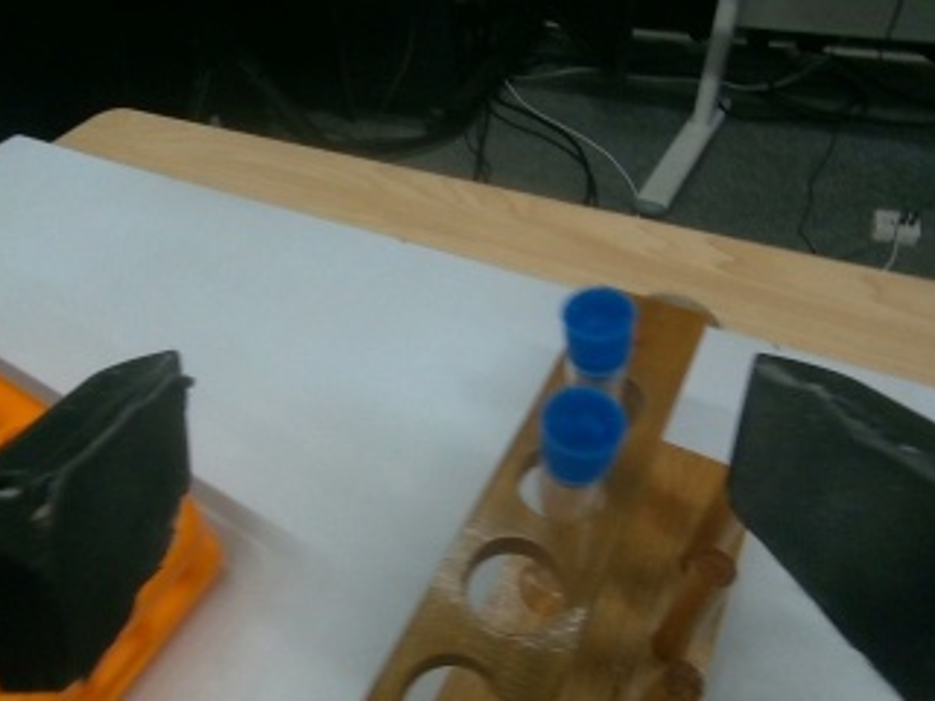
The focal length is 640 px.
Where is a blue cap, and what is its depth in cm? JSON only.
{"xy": [582, 416], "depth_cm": 12.7}
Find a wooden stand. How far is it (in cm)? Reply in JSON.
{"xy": [623, 649], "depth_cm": 19.6}
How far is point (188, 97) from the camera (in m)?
1.51
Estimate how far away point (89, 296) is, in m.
0.38
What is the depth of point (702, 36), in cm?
181.8
